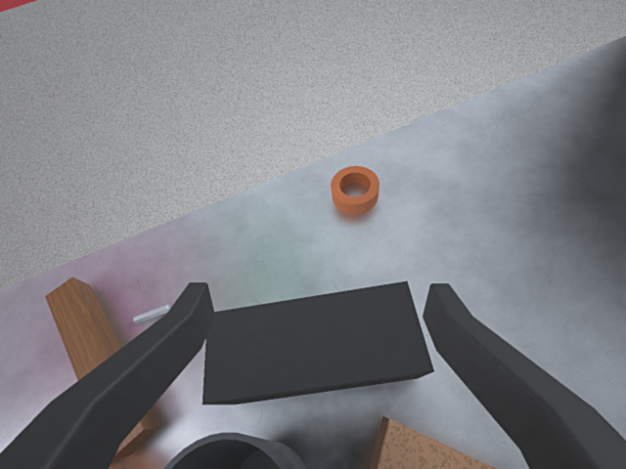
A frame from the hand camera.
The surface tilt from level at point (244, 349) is 0°.
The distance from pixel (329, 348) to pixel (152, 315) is 0.182 m.
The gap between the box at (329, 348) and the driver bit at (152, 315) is 0.069 m.
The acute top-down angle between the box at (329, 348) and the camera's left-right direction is 7°.
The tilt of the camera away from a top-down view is 30°.
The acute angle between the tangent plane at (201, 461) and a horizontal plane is 82°.
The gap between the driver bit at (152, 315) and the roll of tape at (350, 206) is 0.192 m.
